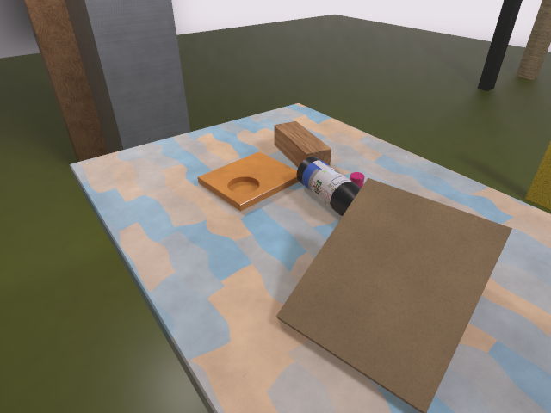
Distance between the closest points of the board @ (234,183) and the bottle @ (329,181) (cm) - 1 centimetre
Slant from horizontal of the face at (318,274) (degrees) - 25 degrees
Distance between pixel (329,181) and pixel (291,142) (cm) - 15 centimetres
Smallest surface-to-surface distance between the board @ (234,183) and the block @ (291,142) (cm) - 1 centimetre
